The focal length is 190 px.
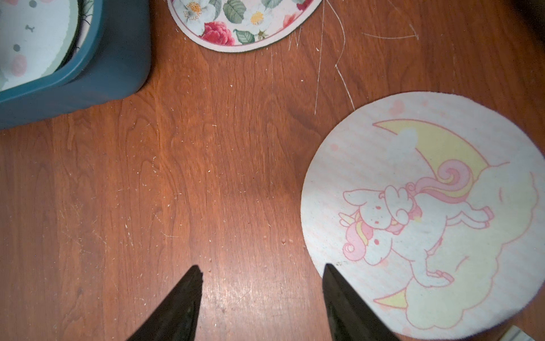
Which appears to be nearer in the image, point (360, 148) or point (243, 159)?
point (360, 148)

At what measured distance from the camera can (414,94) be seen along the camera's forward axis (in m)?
0.156

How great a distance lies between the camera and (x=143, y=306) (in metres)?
0.198

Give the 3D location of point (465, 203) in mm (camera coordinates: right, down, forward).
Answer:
(155, 25, 147)

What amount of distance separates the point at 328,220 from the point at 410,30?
0.163 metres

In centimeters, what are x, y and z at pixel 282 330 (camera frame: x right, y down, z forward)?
(1.6, 13.5, 17.0)

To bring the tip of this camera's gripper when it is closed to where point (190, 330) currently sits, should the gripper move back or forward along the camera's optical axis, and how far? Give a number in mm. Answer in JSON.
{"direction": "back", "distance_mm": 20}

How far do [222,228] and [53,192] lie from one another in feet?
0.702

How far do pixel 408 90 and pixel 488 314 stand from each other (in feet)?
0.553

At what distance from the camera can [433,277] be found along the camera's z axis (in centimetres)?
15.0

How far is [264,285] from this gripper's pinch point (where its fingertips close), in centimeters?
9.3

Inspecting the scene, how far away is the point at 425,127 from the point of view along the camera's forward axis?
0.504 feet

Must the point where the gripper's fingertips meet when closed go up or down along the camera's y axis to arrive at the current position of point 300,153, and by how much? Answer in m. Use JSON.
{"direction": "up", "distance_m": 0.063}

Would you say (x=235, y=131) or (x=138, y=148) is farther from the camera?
(x=138, y=148)

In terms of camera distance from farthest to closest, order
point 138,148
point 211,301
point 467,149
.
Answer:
point 138,148 > point 211,301 > point 467,149

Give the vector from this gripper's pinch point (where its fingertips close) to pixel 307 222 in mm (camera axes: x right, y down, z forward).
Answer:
(37, -6, 73)

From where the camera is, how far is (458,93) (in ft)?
0.495

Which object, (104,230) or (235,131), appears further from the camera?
(104,230)

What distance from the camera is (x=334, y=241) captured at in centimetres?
16.4

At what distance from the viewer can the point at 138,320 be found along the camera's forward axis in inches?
7.82

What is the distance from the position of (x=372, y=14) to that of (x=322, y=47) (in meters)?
0.048

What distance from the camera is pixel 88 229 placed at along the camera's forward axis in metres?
0.214

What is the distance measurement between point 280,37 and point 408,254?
20.6 cm

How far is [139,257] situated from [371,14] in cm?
31.0

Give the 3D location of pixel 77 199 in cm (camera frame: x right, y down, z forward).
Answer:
(-21.5, 3.4, 21.8)

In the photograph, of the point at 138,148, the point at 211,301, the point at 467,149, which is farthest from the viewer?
the point at 138,148

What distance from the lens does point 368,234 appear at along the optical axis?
15.9cm
